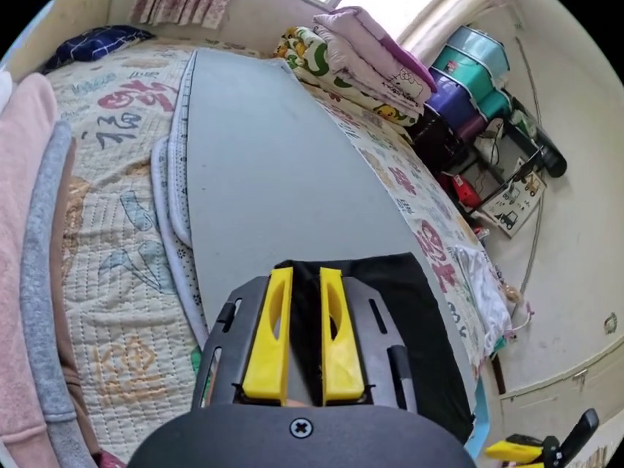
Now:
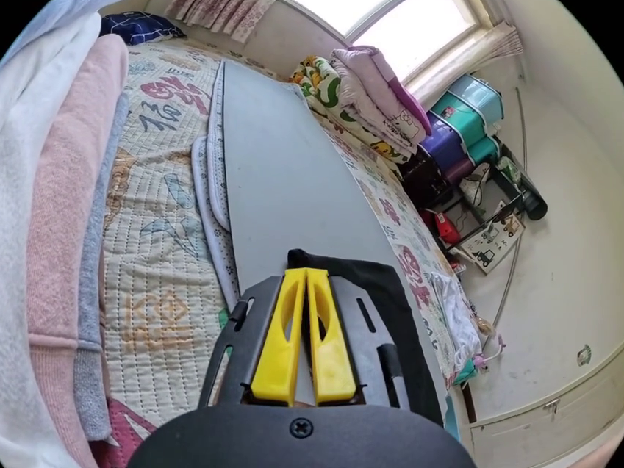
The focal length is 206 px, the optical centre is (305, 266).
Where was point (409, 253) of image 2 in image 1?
[429, 226]
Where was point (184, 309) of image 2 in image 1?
[151, 356]
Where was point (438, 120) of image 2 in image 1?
[442, 76]
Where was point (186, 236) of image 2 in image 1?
[146, 265]
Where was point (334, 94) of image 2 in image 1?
[322, 61]
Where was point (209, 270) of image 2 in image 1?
[174, 303]
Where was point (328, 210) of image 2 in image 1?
[325, 193]
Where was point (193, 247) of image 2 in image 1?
[155, 277]
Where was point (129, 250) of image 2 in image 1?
[90, 296]
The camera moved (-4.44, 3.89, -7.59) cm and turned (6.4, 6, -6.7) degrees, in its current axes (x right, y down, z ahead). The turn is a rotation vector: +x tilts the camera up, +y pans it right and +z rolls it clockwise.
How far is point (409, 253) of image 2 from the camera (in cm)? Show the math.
In image 1: (429, 226)
Lens distortion: too large to triangulate
Estimated depth ≈ 81.0 cm
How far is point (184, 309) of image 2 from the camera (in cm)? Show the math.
In image 1: (151, 356)
Lens distortion: too large to triangulate
Estimated depth ≈ 21.4 cm
